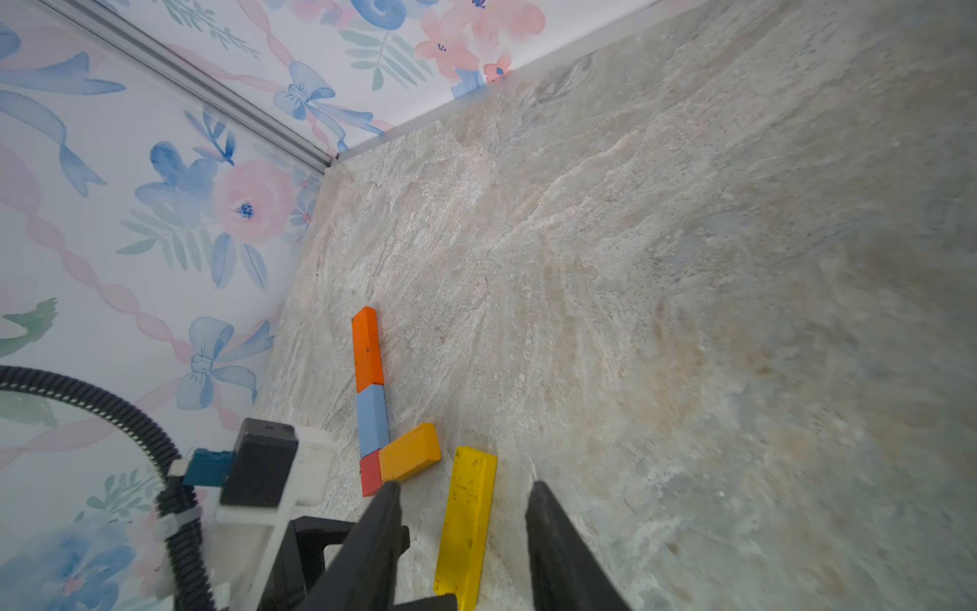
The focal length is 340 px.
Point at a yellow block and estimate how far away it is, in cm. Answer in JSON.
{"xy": [473, 472], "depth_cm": 24.1}
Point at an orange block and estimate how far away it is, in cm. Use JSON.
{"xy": [364, 321], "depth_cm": 38.4}
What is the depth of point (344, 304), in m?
0.452
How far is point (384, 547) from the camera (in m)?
0.077
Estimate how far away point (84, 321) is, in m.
0.464
